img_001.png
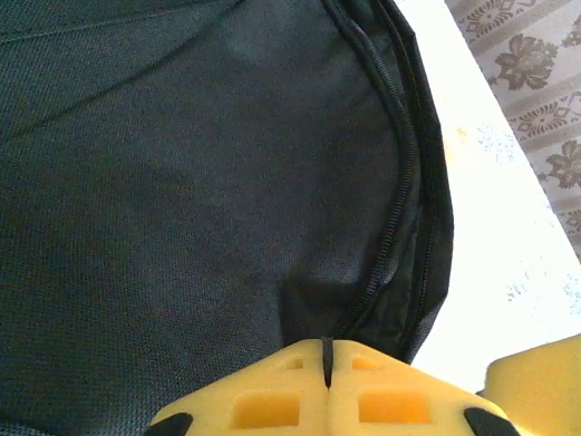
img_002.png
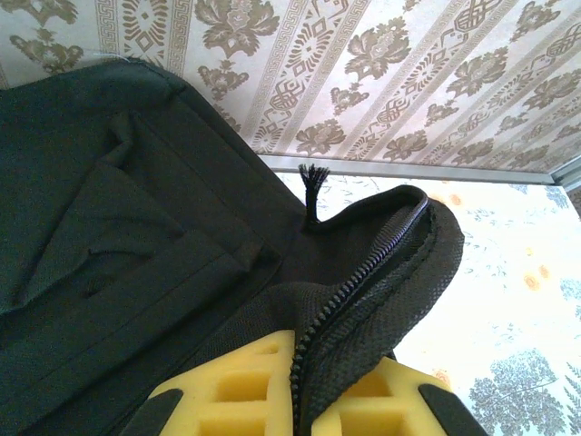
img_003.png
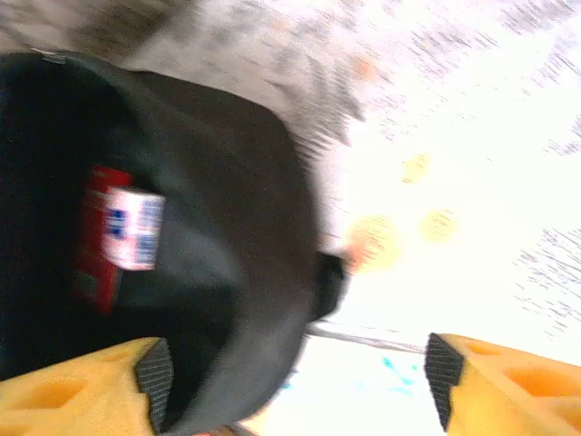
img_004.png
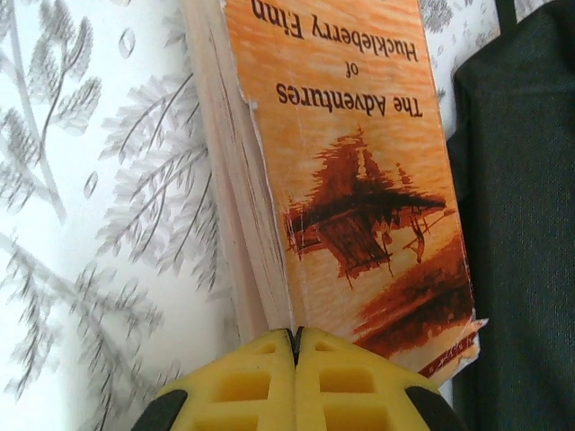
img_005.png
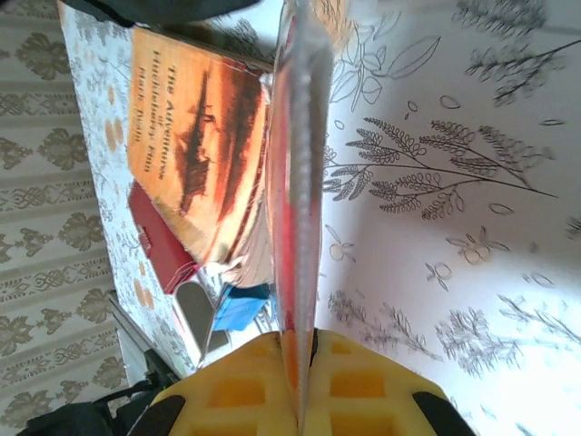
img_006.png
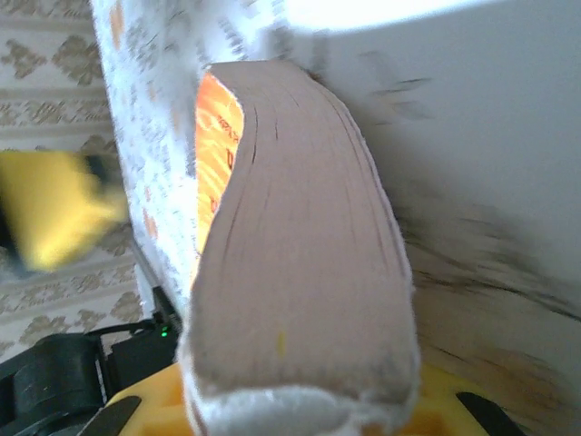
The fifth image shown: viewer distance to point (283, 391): 2.5 inches.
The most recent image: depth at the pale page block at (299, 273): 2.3 inches.
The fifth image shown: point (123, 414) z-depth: 15.0 inches.
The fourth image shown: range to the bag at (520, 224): 6.2 inches.
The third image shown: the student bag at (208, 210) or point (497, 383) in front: Point (497, 383).
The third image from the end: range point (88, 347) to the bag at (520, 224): 6.8 inches.
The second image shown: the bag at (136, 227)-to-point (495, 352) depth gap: 6.5 inches.
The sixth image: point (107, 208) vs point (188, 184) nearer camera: Point (107, 208).
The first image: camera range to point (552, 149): 20.0 inches.
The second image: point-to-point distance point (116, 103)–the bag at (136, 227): 4.6 inches.
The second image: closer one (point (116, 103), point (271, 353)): Point (271, 353).
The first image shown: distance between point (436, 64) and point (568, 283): 11.3 inches.
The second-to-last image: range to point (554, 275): 3.9 inches.
